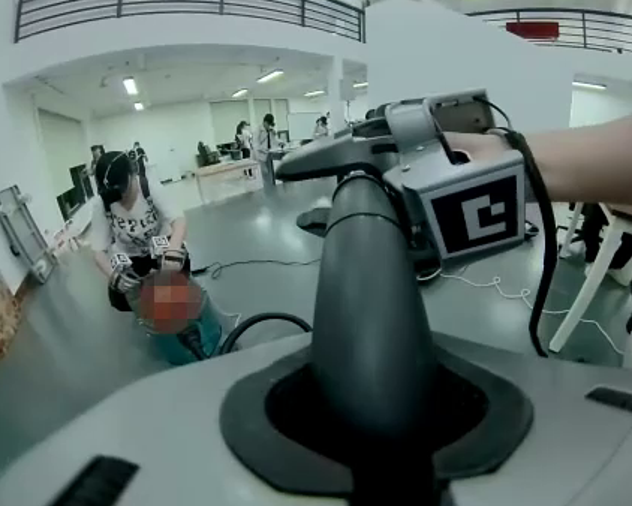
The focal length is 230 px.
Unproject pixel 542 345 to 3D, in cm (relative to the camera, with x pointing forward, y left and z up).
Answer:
(76.5, -108.7, -52.5)

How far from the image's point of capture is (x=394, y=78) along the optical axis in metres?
3.37

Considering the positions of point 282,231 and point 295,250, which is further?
point 282,231

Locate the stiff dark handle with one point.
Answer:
(361, 289)

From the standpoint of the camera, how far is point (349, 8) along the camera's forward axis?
3031 mm

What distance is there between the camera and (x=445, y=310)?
3.751 feet

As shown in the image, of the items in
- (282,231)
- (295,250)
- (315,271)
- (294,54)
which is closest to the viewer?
(315,271)

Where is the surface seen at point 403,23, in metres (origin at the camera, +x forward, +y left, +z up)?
(2.694, -1.404, 4.260)

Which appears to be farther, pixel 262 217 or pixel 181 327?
pixel 262 217

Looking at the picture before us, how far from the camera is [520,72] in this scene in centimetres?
180.3

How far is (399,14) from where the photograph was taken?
2653 millimetres

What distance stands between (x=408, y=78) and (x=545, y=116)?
2.52 m

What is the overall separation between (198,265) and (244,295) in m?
0.68

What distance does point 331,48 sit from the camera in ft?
10.86

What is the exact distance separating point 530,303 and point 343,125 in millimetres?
4293

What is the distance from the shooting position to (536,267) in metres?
1.21

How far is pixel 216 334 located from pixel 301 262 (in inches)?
33.05

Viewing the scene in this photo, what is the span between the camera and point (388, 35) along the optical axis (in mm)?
3025
